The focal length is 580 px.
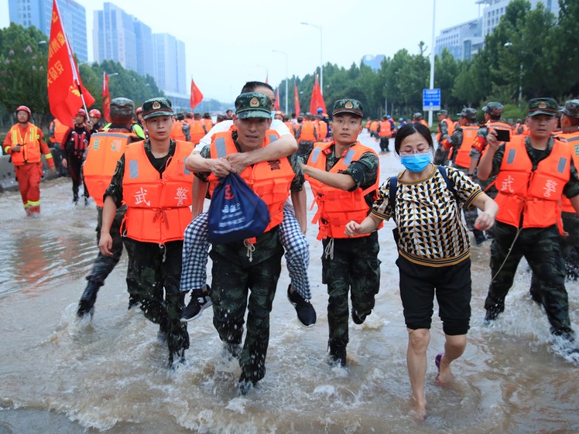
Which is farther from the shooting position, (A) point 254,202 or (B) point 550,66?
(B) point 550,66

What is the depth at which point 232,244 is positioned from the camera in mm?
3854

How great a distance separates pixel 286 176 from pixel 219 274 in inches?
31.5

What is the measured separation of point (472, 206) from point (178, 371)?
2542 millimetres

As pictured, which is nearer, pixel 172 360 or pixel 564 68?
pixel 172 360

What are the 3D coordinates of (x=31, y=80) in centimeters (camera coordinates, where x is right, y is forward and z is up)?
(-1260, 2803, 665)

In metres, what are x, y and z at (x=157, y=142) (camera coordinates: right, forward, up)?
(-1.02, 4.43, 0.57)

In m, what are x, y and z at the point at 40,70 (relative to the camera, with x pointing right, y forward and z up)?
(-12.04, 27.79, 7.08)

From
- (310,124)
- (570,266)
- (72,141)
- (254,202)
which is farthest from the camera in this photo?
(310,124)

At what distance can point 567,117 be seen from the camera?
5.55m

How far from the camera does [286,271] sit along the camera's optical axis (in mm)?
7906

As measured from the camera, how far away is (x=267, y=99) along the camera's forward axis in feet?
12.4

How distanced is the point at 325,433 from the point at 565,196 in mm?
2863

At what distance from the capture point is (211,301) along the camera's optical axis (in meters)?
4.04

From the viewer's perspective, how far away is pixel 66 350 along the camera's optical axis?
503 centimetres

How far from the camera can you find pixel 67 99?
343 inches

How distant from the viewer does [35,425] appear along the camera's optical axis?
3.84m

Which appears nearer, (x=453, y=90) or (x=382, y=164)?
(x=382, y=164)

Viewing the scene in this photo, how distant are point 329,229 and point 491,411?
66.9 inches

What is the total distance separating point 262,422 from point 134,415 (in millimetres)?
879

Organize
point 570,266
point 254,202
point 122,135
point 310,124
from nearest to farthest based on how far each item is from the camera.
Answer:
point 254,202
point 122,135
point 570,266
point 310,124

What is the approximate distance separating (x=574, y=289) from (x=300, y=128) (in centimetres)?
1381

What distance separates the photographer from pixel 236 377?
447 centimetres
